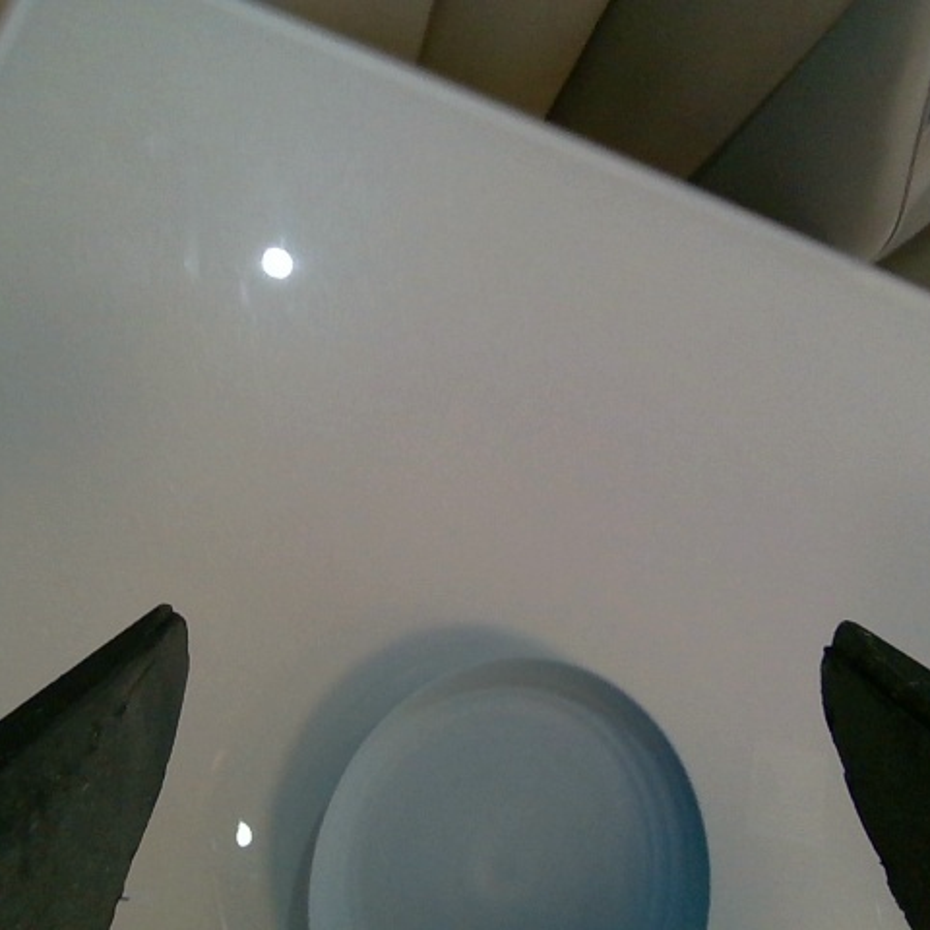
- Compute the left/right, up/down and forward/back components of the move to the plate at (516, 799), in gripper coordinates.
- 3.3 centimeters right, 25.2 centimeters down, 16.7 centimeters forward
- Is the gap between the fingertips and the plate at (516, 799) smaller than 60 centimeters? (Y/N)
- Y
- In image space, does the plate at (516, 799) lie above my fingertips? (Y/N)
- N
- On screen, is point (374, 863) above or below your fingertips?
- below
